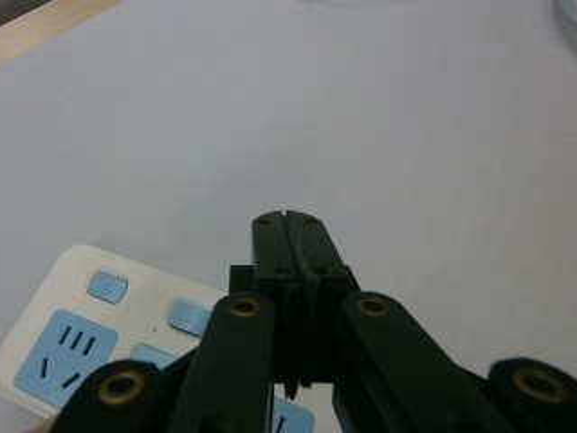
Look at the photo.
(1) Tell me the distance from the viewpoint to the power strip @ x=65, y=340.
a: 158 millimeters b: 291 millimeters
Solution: a
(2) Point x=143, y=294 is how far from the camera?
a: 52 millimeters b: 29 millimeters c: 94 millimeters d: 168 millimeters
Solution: d
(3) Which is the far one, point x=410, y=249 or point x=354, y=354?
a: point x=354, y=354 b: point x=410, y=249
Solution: b
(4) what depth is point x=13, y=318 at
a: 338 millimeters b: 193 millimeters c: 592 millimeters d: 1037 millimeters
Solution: b
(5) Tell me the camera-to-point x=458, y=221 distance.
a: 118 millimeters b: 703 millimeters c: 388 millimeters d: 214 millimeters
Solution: d
